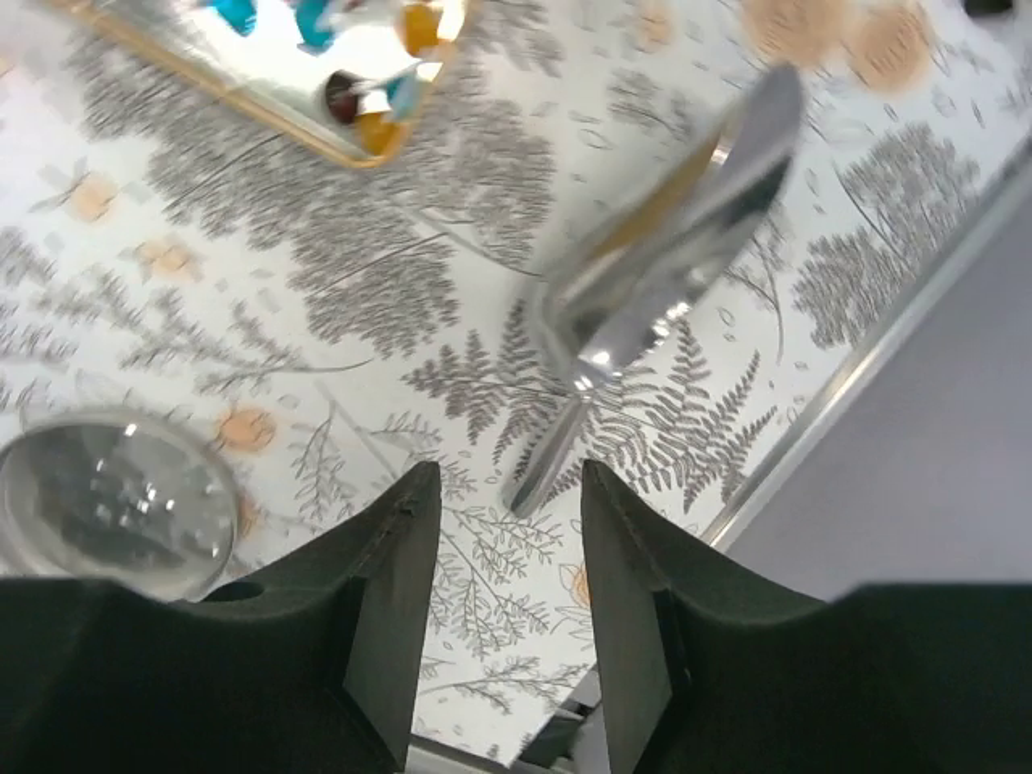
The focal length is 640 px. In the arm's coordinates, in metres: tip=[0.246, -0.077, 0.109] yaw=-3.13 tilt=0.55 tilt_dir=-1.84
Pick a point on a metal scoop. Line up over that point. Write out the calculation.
Metal scoop: pixel (610, 302)
Going straight down, the gripper lands at: (470, 353)
Error right in the picture ~ 0.045 m
Error up in the picture ~ 0.025 m
Picture right, in the arm's axes = (cos(yaw), sin(yaw)) = (cos(-3.13), sin(-3.13)) = (-1.000, -0.012)
Picture up, in the arm's axes = (-sin(yaw), cos(yaw)) = (0.012, -1.000)
Move = error right * picture right + error up * picture up = 0.045 * (-1.000, -0.012) + 0.025 * (0.012, -1.000) = (-0.045, -0.026) m
New position = tip + move = (0.246, -0.077) + (-0.045, -0.026) = (0.201, -0.103) m
Length of the move = sqrt((-0.045)**2 + (-0.026)**2) = 0.052 m
Lined up before moving (within 0.02 m)? 0.052 >= 0.02, so no
